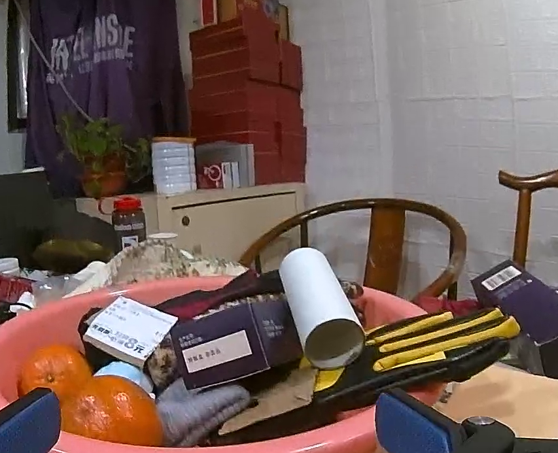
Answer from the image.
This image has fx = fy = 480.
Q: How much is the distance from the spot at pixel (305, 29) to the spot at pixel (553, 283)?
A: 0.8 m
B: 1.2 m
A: B
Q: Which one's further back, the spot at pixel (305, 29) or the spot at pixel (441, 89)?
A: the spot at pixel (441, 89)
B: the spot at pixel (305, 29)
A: B
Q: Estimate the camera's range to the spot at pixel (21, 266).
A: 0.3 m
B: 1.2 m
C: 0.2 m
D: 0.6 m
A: B
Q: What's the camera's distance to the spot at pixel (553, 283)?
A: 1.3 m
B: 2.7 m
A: A
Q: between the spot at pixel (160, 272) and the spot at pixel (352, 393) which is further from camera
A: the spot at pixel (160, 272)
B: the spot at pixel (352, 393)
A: A
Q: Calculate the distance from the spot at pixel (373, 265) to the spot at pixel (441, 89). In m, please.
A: 0.6 m
